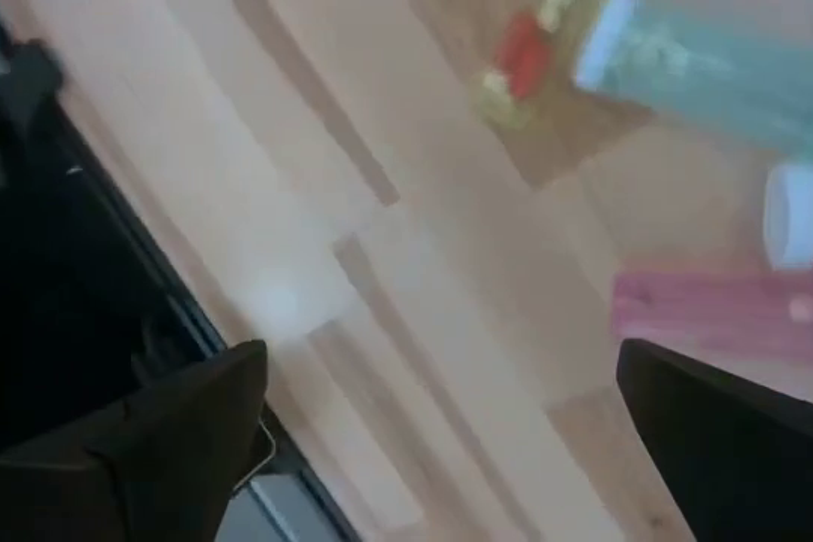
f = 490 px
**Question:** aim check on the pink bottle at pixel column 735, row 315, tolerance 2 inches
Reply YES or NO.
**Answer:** NO.

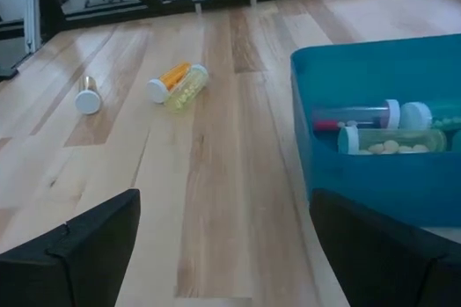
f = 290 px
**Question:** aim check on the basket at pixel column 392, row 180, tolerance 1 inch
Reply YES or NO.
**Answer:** NO.

